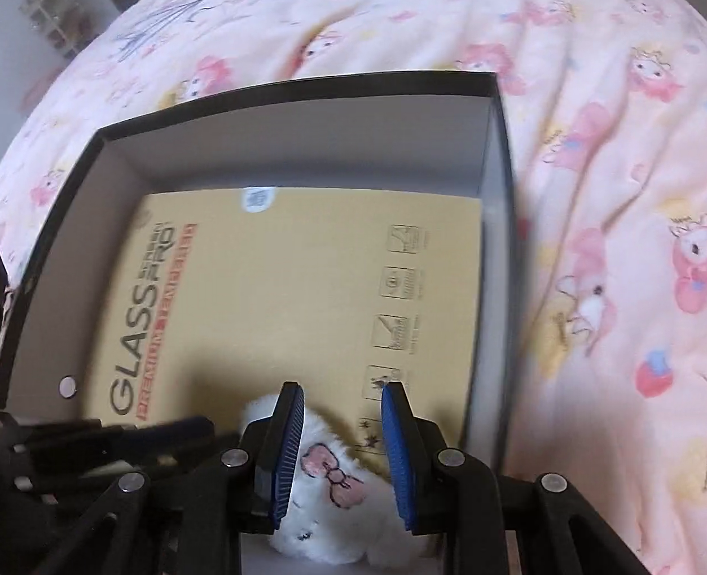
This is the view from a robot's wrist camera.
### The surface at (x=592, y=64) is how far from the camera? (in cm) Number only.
23.1

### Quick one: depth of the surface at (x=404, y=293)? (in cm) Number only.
19.4

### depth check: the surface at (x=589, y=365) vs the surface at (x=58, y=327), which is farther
surface at (x=58, y=327)

